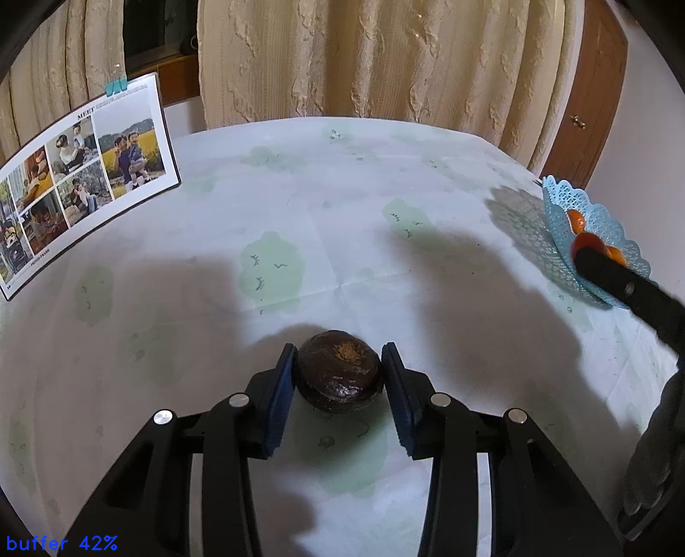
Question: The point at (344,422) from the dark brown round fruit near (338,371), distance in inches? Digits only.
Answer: 1.3

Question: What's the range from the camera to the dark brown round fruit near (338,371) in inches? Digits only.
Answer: 4.0

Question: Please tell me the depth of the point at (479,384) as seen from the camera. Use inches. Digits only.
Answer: 5.0

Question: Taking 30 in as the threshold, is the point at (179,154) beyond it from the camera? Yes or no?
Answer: No.

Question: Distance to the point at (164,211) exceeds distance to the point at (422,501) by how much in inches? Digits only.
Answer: 4.8

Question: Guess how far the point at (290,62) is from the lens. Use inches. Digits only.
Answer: 14.6

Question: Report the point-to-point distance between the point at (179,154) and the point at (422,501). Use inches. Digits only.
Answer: 16.4

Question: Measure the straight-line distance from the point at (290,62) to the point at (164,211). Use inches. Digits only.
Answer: 15.7

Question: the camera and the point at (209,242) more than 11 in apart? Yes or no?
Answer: No.

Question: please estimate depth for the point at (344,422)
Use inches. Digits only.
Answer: 4.5

